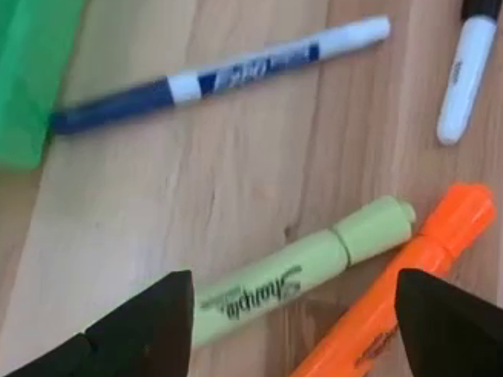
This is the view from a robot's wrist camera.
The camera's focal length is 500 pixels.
**Please tell me the depth of the thin blue marker at (220, 74) as seen from the camera. I need it in centimetres. Leave out the unit.**
19.0

**what is distance of the orange marker at (365, 329) to the camera
I need it in centimetres. Leave out the unit.**
16.1

**I'm trying to figure out how much farther back the black-capped marker at (469, 40) is than the yellow-green marker at (288, 273). Any idea in centimetres? Leave out the unit.**
2.9

**What's the camera depth reading for the spot at (433, 359) in centimetres? Leave out the unit.**
8.8

**I need to know: is the spot at (40, 291) over 10 centimetres from the camera?**
Yes

**Guess how far the spot at (264, 105) is from the lens. I need it in centimetres. Leave out the unit.**
19.7

**How far away does the spot at (85, 33) sit from the point where this was shot in centimetres? Leave out the unit.**
20.4

